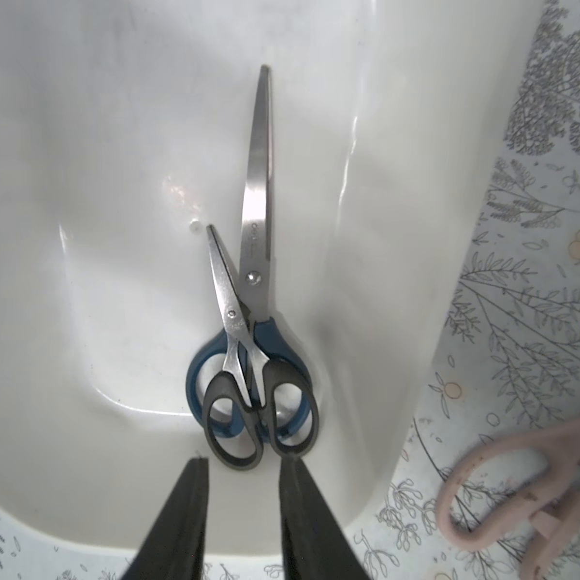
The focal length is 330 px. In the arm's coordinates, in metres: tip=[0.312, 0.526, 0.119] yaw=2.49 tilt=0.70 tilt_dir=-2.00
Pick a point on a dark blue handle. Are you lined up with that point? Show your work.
Dark blue handle: pixel (226, 429)
Where the gripper would land if it went straight down: (271, 429)
Error right in the image ≈ -0.025 m
Error up in the image ≈ -0.002 m
Image right, in the arm's axes = (cos(yaw), sin(yaw)) = (cos(2.49), sin(2.49)) = (-0.795, 0.606)
Image up, in the arm's axes = (-sin(yaw), cos(yaw)) = (-0.606, -0.795)
Move = error right × image right + error up × image up = -0.025 × (-0.795, 0.606) + (-0.002) × (-0.606, -0.795) = (0.021, -0.014) m
New position = tip + move = (0.312, 0.526) + (0.021, -0.014) = (0.333, 0.512) m
Distance to move = √(0.021² + (-0.014)²) = 0.025 m
Lined up (within 0.02 m)? 0.025 ≥ 0.02, so no
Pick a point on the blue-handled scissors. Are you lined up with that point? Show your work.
Blue-handled scissors: pixel (253, 284)
Where the gripper would land if it went straight down: (271, 429)
Error right in the image ≈ -0.004 m
Error up in the image ≈ 0.063 m
Image right, in the arm's axes = (cos(yaw), sin(yaw)) = (cos(2.49), sin(2.49)) = (-0.795, 0.606)
Image up, in the arm's axes = (-sin(yaw), cos(yaw)) = (-0.606, -0.795)
Move = error right × image right + error up × image up = -0.004 × (-0.795, 0.606) + 0.063 × (-0.606, -0.795) = (-0.035, -0.053) m
New position = tip + move = (0.312, 0.526) + (-0.035, -0.053) = (0.277, 0.473) m
Distance to move = √((-0.035)² + (-0.053)²) = 0.064 m
Lined up (within 0.02 m)? 0.064 ≥ 0.02, so no
